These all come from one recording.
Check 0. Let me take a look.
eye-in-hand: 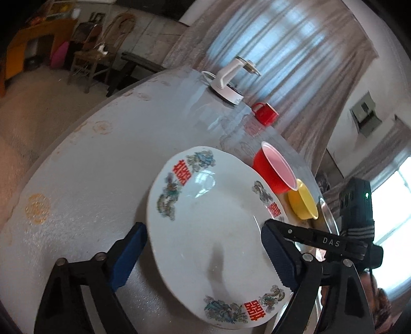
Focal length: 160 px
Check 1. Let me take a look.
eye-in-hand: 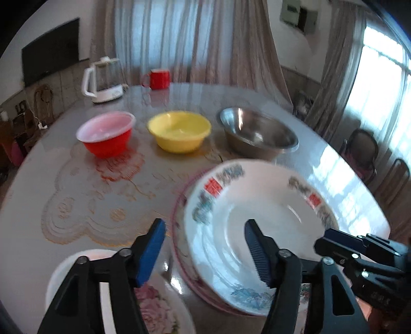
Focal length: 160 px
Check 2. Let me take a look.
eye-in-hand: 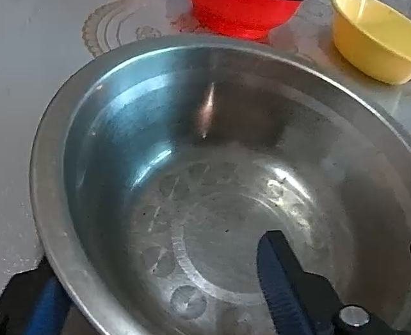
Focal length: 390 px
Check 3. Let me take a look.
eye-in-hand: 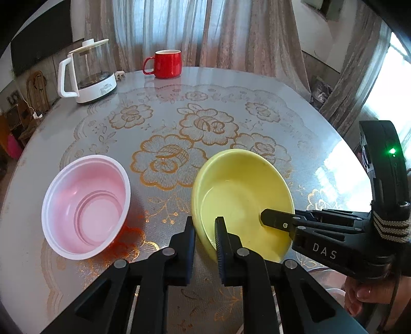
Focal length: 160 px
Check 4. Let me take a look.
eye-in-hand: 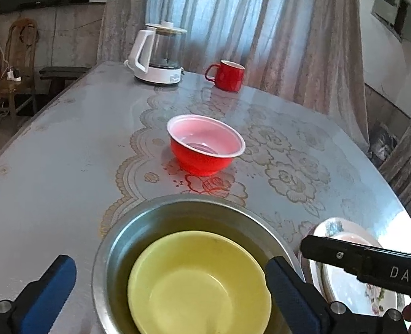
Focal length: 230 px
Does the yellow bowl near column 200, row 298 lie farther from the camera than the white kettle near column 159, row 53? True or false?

False

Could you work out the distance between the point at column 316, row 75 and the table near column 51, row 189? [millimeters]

1942 millimetres

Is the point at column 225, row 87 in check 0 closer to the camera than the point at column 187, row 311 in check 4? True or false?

False

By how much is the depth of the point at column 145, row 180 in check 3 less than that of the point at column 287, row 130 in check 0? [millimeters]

1479 millimetres

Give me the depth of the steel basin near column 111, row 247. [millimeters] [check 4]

157 millimetres

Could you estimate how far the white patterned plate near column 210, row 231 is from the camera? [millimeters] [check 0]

168 millimetres

